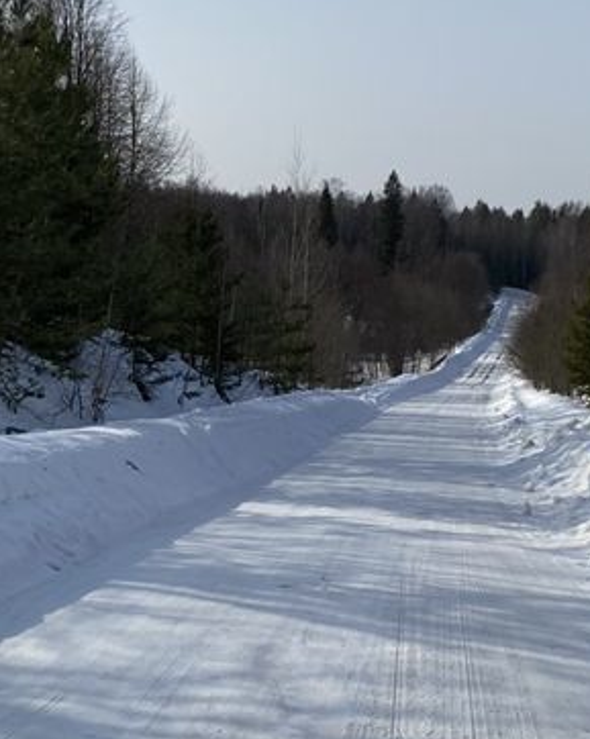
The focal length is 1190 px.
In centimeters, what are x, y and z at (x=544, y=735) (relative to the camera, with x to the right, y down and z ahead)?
(108, 161, 554)

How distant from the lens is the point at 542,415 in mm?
32001

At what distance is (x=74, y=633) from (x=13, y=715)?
5.34 feet

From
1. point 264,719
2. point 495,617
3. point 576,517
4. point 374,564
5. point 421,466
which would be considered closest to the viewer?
point 264,719

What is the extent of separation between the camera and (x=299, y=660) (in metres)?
6.58

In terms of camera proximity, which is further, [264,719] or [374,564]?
[374,564]

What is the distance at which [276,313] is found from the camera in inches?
1725

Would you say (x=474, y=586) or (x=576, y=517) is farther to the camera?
(x=576, y=517)

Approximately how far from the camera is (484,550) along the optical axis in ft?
36.5

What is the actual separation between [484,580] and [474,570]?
1.39 feet

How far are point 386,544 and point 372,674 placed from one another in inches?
181

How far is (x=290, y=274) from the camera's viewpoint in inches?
2268

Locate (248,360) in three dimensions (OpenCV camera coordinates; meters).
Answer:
(-1.75, -0.36, 43.01)

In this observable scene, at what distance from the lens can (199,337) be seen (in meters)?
40.3

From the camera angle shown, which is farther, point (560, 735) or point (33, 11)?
point (33, 11)

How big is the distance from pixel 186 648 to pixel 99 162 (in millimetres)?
25799

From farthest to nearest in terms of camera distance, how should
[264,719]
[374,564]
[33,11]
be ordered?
[33,11] > [374,564] > [264,719]

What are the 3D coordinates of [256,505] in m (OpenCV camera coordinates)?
(-0.48, 1.57, 14.04)

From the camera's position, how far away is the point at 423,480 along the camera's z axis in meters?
17.6

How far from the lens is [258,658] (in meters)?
6.57

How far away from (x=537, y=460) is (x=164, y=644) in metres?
14.8

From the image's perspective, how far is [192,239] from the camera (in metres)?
38.8

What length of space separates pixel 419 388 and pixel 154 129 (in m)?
27.0
